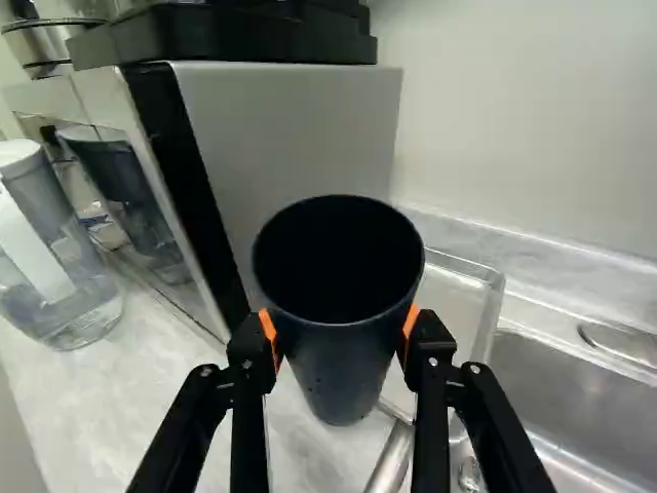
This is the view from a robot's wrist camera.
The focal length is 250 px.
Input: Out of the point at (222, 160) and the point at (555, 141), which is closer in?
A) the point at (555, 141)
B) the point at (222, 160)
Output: B
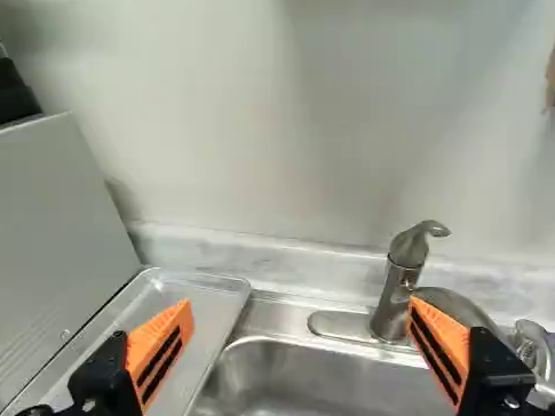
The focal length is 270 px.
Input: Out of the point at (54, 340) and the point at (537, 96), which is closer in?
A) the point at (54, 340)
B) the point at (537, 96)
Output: B
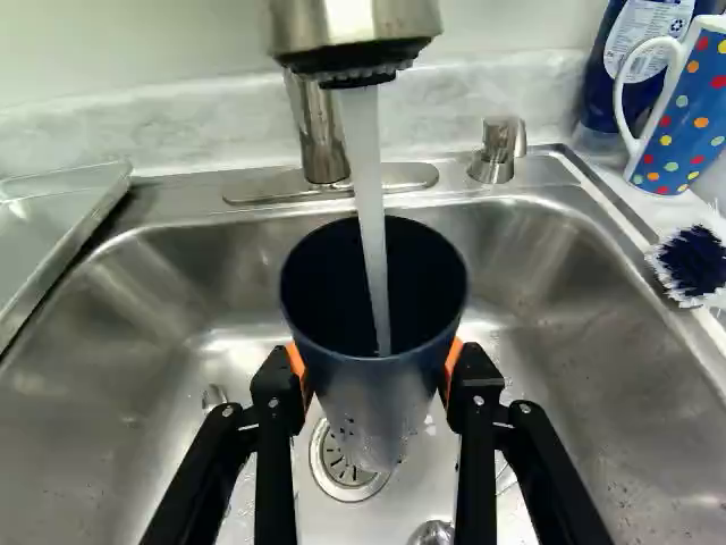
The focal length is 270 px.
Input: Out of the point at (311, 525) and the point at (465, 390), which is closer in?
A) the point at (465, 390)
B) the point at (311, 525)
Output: A
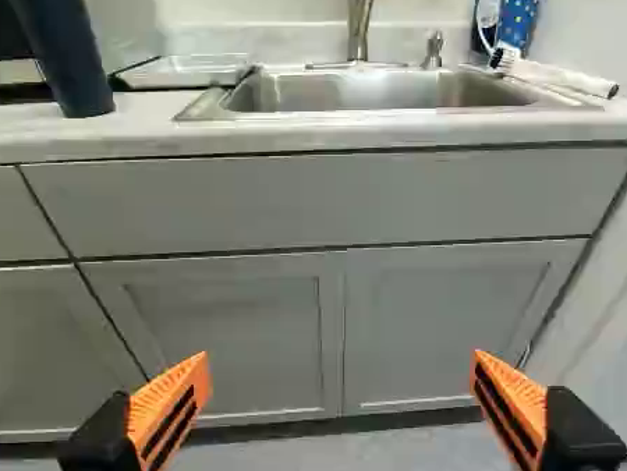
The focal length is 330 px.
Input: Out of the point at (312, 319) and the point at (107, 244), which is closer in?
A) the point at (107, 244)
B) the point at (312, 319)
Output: A
